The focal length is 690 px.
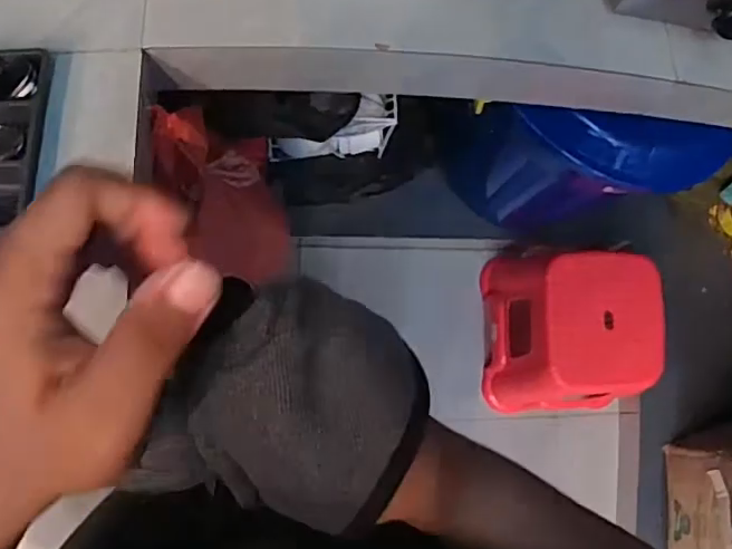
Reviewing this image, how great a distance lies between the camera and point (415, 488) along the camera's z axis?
0.277 meters

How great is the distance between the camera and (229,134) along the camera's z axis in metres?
1.010

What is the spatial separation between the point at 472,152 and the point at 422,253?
0.309 metres

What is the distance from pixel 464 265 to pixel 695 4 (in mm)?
978

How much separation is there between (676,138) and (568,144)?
17.9cm

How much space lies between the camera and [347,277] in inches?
60.90

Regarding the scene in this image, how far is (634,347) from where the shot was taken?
1.288 m

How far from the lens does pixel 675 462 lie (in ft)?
4.398

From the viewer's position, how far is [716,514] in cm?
115.9

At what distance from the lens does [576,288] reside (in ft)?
4.166

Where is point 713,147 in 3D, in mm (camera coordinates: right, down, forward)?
(563, -197, 985)

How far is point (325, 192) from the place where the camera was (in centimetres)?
143.5

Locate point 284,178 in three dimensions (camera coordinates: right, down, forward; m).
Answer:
(-0.164, -0.196, 1.384)

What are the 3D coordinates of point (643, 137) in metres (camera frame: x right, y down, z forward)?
(0.426, -0.201, 0.964)

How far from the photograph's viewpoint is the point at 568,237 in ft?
4.879
